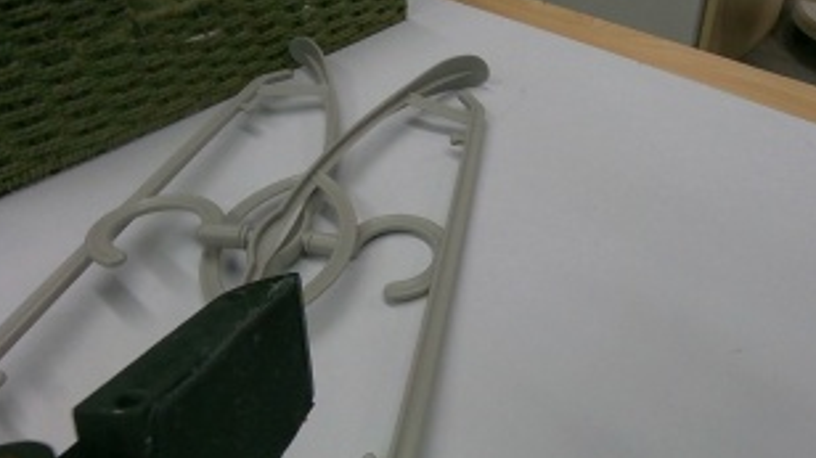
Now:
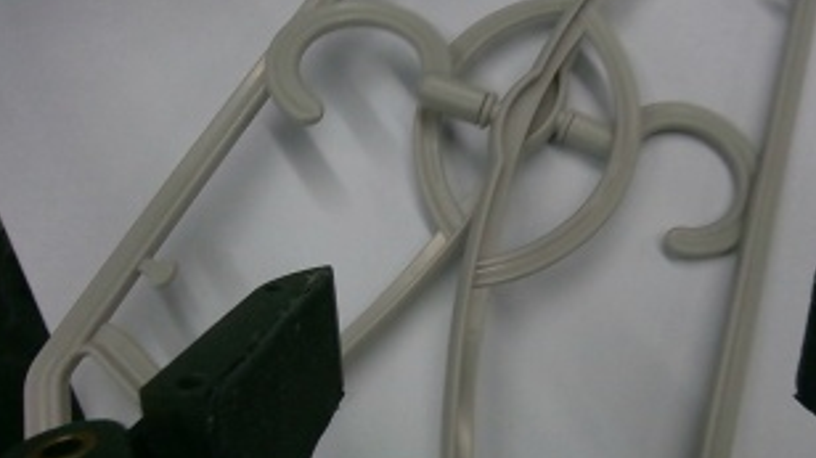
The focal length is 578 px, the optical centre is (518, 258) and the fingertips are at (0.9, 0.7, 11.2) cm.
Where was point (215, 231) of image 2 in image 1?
[44, 359]
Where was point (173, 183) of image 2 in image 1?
[7, 322]
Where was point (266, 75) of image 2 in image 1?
[86, 245]
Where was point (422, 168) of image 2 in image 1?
[205, 284]
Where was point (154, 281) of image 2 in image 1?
out of view
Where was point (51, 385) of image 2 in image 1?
out of view
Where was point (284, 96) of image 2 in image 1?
[97, 252]
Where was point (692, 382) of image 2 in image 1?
[406, 372]
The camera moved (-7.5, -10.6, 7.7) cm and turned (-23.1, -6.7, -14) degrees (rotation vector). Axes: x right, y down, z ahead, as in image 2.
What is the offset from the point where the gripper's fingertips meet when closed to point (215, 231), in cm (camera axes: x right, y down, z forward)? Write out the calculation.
Same point in image 1: (44, 359)
Lens distortion: small
Without the rotation = (44, 359) rotated by (23.1, 6.7, 14) degrees = (146, 19)
Disparity in y = 19 - 231 = -212 px
Pixels from centre = 19 - 258 = -239 px
Depth = (focal length * move down - pixels from centre * move ahead) / disparity = (578 * (-10.6) - (-239) * 7.7) / (-212) = (-6126.8 - (-1840.3)) / (-212) = -4286.5 / (-212) = 20.2 cm
Right of the camera = (x - centre x) * depth / focal length = (215 - 518) * 20.2 / 578 = -10.6 cm
Down from the camera = (y - centre y) * depth / focal length = (231 - 258) * 20.2 / 578 = -0.9 cm
From the fingertips = (right, down, depth) - fingertips = (-10.6, -0.9, 20.2) - (0.9, 0.7, 11.2) = (-11.5, -1.6, 9.0) cm
Between the fingers? no
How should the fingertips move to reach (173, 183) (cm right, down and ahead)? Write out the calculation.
Same point in image 1: (7, 322)
Lens distortion: small
Without the rotation = (7, 322) rotated by (23.1, 6.7, 14) degrees = (111, -28)
Disparity in y = -28 - 183 = -211 px
Pixels from centre = -28 - 258 = -286 px
Depth = (focal length * move down - pixels from centre * move ahead) / disparity = (578 * (-10.6) - (-286) * 7.7) / (-211) = (-6126.8 - (-2202.2)) / (-211) = -3924.6 / (-211) = 18.6 cm
Right of the camera = (x - centre x) * depth / focal length = (173 - 518) * 18.6 / 578 = -11.1 cm
Down from the camera = (y - centre y) * depth / focal length = (183 - 258) * 18.6 / 578 = -2.4 cm
From the fingertips = (right, down, depth) - fingertips = (-11.1, -2.4, 18.6) - (0.9, 0.7, 11.2) = (-12.0, -3.1, 7.4) cm
Between the fingers? no
